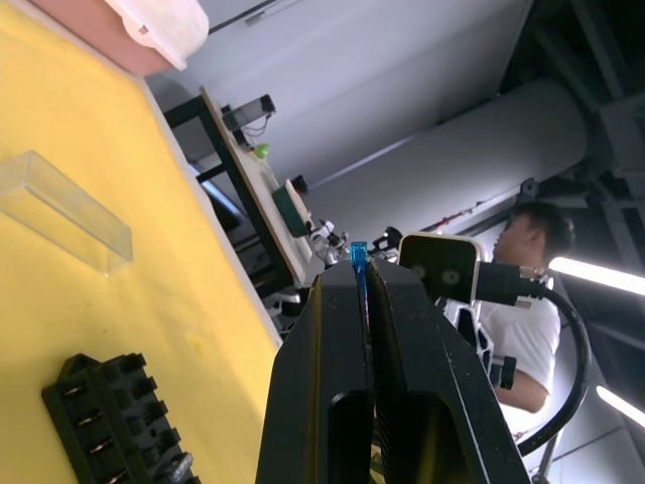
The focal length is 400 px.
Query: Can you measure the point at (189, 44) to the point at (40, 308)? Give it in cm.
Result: 52.2
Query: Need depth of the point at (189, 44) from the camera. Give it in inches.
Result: 23.8
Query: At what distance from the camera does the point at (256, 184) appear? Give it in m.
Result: 1.449
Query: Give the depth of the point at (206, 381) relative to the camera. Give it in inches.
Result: 13.4
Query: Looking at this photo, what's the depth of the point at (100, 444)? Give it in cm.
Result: 18.1
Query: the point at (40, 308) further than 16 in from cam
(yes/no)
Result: no
